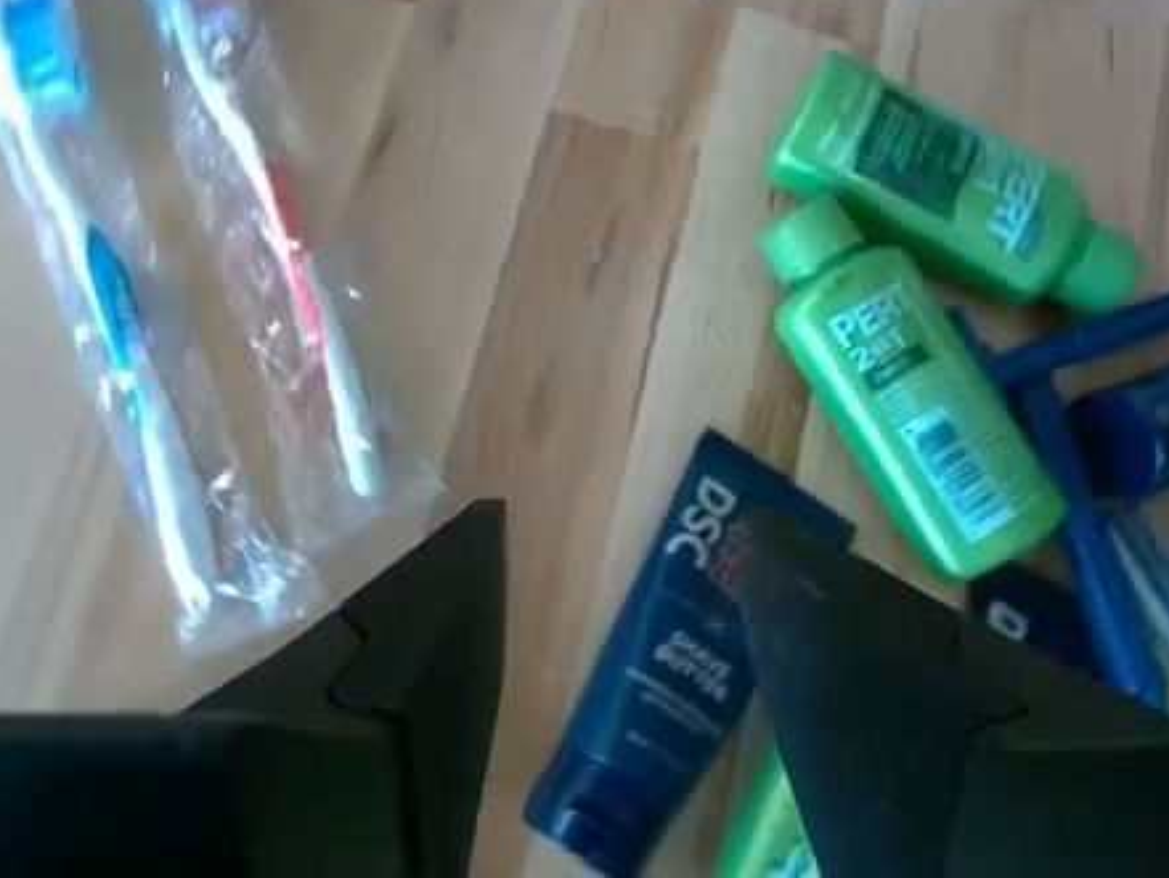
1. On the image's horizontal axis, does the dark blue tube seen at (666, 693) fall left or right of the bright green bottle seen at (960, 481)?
left
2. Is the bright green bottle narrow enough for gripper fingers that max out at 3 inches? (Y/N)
Y
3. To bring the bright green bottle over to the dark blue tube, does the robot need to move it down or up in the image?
down
